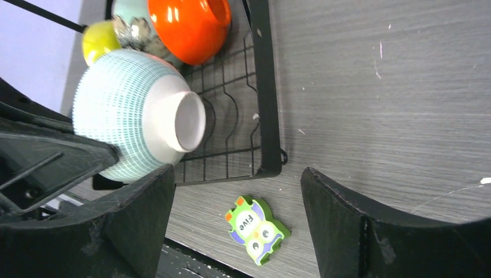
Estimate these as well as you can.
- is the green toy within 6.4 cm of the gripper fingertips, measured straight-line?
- no
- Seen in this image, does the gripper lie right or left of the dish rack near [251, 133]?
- left
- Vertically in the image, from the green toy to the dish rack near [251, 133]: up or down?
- up
